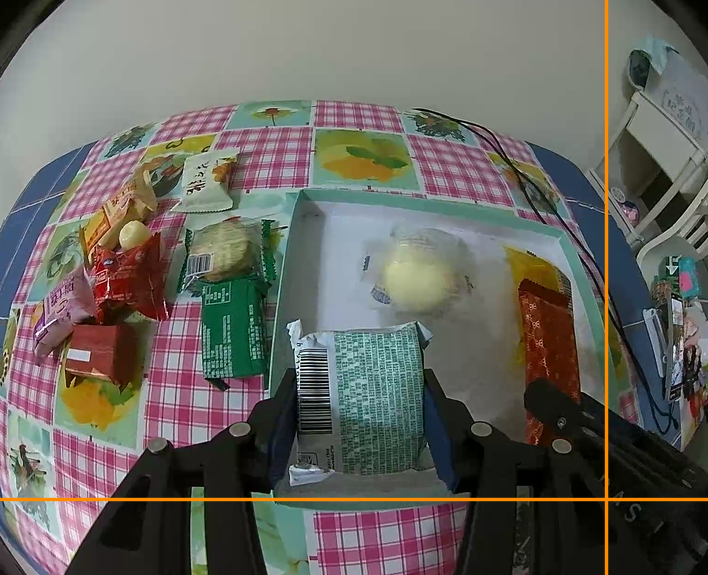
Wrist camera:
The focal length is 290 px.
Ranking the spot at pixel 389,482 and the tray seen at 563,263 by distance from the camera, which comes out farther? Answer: tray seen at 563,263
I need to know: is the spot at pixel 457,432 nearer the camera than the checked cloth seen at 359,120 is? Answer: Yes.
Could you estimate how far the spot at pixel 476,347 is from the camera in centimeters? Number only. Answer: 20.5
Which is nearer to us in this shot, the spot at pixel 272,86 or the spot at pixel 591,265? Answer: spot at pixel 591,265
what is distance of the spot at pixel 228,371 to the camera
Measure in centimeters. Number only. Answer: 15.4
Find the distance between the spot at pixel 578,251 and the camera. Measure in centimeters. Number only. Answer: 29.1
